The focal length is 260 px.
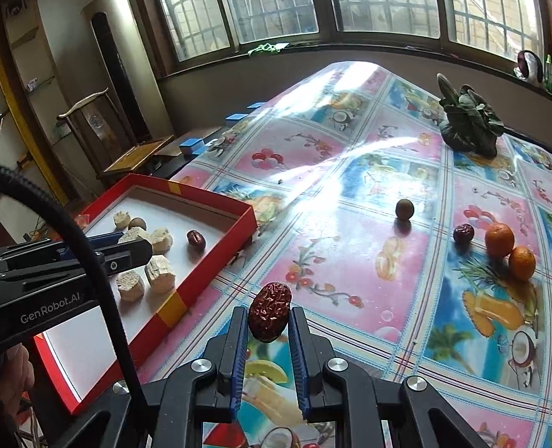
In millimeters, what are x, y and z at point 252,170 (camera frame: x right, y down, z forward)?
(-33, -77, 368)

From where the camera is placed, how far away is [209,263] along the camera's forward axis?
0.735 ft

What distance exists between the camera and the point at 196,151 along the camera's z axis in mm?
435

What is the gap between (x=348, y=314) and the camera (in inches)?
7.39

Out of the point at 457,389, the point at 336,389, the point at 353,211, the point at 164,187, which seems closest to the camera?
the point at 336,389

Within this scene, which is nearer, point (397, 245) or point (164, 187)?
point (397, 245)

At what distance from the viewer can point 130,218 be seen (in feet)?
1.079

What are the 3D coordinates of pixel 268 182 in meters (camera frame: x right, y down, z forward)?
(-0.011, -0.057, 0.350)

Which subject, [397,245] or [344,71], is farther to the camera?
[344,71]

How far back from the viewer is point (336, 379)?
0.067 meters

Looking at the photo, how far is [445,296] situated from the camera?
7.07 inches

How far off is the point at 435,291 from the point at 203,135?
4.739 ft

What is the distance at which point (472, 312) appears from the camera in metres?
0.161

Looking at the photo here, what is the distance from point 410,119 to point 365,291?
1.275 ft

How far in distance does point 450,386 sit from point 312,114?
0.420m

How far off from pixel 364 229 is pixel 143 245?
20.3cm

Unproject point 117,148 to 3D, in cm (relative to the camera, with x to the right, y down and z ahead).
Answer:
(-106.9, -55.0, 149.5)

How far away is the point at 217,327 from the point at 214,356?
0.416 feet

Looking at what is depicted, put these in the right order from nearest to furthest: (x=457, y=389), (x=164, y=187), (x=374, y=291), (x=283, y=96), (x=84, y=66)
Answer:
(x=457, y=389)
(x=374, y=291)
(x=164, y=187)
(x=283, y=96)
(x=84, y=66)

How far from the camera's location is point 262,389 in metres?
0.153

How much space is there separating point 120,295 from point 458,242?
1.102ft

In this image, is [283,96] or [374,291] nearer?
[374,291]

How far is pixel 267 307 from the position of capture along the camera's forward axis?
4.54 inches
